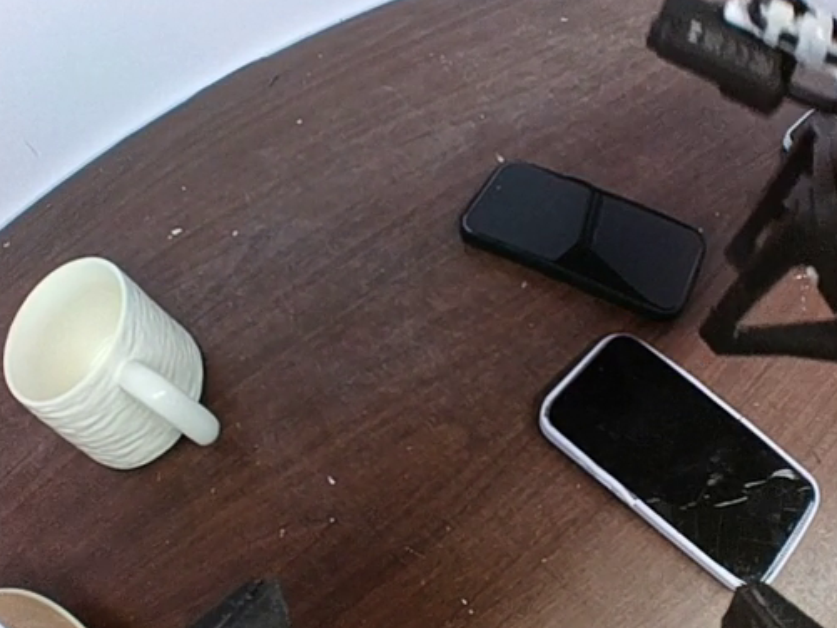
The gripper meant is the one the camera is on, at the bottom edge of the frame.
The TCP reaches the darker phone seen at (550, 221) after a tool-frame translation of 28 mm to the right, 4 mm up and 287 mm forward.
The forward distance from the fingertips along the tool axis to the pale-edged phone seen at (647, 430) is 172 mm.
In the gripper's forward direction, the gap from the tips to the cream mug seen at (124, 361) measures 143 mm.
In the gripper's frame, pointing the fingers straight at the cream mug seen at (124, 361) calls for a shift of 189 mm to the left and 25 mm down.
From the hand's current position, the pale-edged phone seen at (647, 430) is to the right.
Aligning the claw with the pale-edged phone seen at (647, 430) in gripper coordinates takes 73 mm to the right and 77 mm down.
